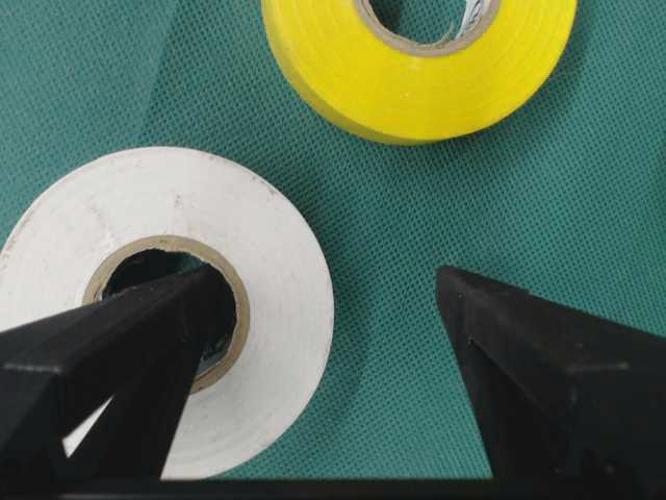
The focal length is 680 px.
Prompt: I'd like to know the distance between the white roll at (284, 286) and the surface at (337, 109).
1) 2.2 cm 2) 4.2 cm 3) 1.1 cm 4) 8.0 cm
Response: 2) 4.2 cm

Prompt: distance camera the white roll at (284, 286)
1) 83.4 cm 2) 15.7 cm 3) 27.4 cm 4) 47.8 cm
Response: 2) 15.7 cm

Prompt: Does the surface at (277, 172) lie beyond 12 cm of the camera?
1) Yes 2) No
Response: 1) Yes

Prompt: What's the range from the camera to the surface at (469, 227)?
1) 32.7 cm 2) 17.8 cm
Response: 2) 17.8 cm

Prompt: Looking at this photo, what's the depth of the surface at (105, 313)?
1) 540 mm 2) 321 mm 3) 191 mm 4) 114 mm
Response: 4) 114 mm

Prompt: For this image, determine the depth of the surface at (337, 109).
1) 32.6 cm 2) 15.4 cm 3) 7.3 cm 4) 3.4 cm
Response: 2) 15.4 cm

